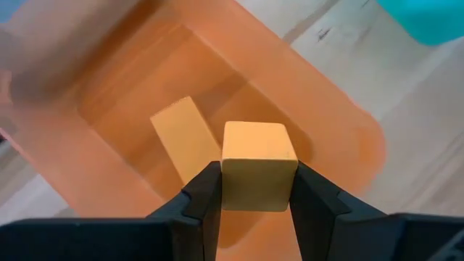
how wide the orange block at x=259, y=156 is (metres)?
0.029 metres.

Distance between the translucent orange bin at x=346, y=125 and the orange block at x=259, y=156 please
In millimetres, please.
113 millimetres.

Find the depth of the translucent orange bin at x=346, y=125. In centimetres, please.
17.4 centimetres.

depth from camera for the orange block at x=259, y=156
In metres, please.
0.090 metres.

